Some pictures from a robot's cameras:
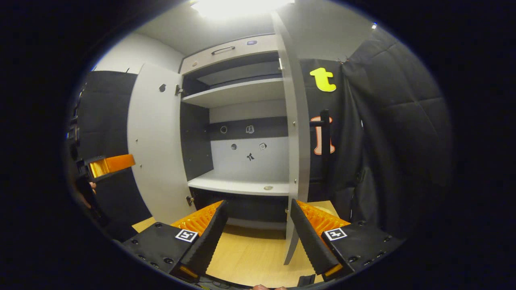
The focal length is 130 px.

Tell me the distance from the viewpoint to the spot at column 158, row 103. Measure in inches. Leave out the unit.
15.0
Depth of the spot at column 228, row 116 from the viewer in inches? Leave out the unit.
27.9
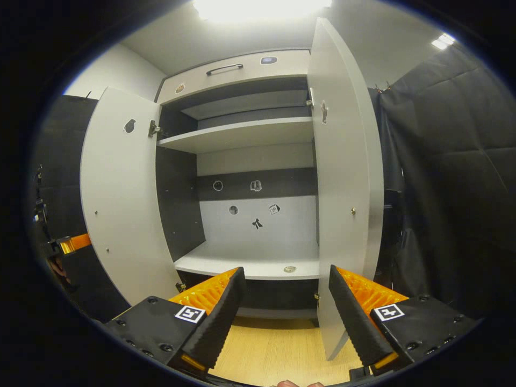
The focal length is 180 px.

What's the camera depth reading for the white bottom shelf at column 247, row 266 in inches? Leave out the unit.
19.5
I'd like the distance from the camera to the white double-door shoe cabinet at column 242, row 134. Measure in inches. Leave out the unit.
18.6
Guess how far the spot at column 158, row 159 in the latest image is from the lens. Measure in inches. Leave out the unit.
19.2
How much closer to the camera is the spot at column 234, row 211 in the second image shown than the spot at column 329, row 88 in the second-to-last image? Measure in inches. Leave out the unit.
6.0
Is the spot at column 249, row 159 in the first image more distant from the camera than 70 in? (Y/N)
N.
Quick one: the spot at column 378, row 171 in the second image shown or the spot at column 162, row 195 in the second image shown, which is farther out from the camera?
spot at column 162, row 195 in the second image shown
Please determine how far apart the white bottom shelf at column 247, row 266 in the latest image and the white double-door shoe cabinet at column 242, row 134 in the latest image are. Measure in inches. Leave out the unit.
17.6
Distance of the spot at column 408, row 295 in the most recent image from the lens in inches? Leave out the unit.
20.6
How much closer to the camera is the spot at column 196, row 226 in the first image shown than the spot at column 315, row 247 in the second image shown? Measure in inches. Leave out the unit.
19.5
